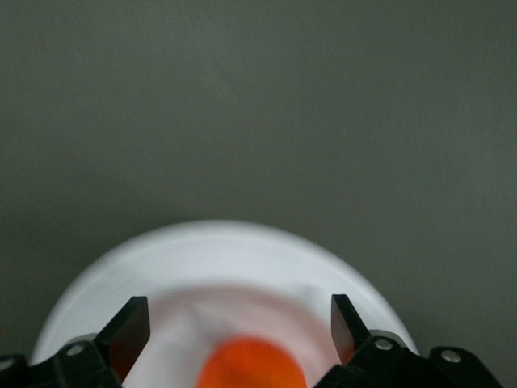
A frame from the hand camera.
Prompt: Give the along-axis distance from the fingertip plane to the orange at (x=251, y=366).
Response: 0.020 metres

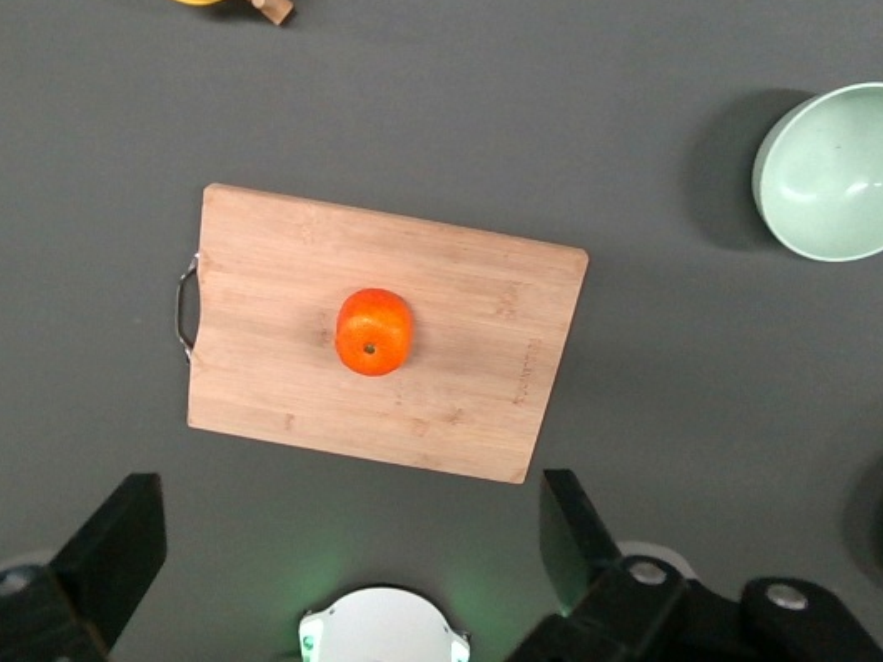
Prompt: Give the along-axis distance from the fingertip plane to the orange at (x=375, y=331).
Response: 0.346 metres

